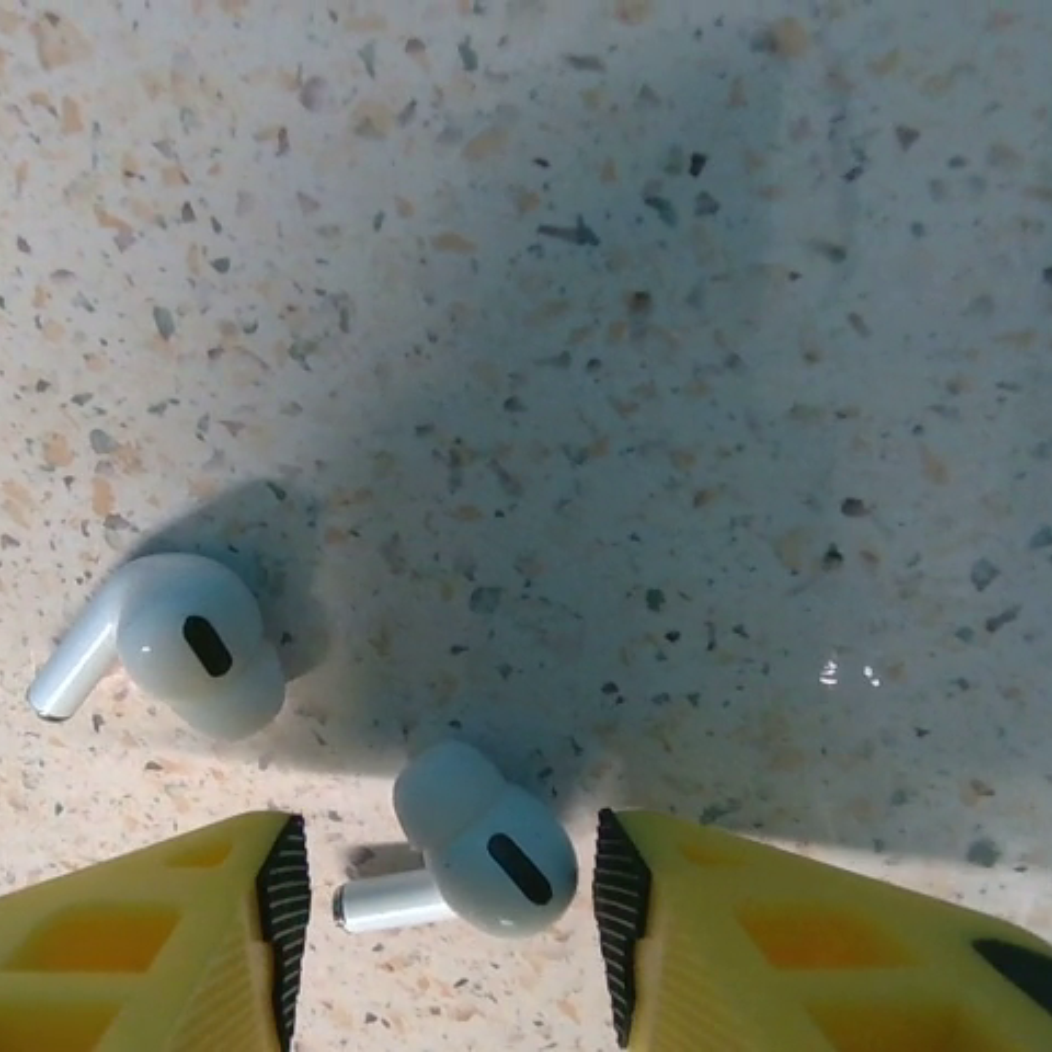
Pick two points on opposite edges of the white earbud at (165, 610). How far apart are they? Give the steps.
Actual size ≈ 1.6 cm
Endpoints: (156, 695), (173, 552)
Size in pixels = √((173 − 156)² + (695 − 552)²) = 144 px
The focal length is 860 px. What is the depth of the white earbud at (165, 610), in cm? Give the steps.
Distance = focal length × actual size ÷ size in pixels = 860 × 1.6 ÷ 144 = 9.6 cm
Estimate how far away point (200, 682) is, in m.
0.09
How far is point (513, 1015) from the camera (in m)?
0.11
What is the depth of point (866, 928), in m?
0.07
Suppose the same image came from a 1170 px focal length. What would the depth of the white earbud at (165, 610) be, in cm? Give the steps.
Distance = focal length × actual size ÷ size in pixels = 1170 × 1.6 ÷ 144 = 13.0 cm
